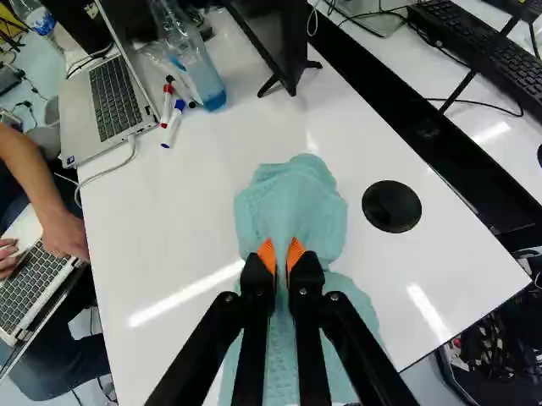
Is the towel at 291,199 set back farther from the camera than the point at 347,103? Answer yes or no.
no
Is the bottle at 199,72 set back farther from the camera than the point at 128,139? Answer yes or no.
no
Is the table at 162,228 set back farther from the camera than the point at 287,236? Answer yes or no.
yes
Is the point at 207,88 set back farther from the camera than the point at 358,336? Answer yes or no.
yes
Is the point at 231,322 set back farther from the camera than the point at 104,46? Answer yes or no.
no
Measure the table at 162,228 to the towel at 291,199, straight line. In inches, please. Leave out the unit.
11.0
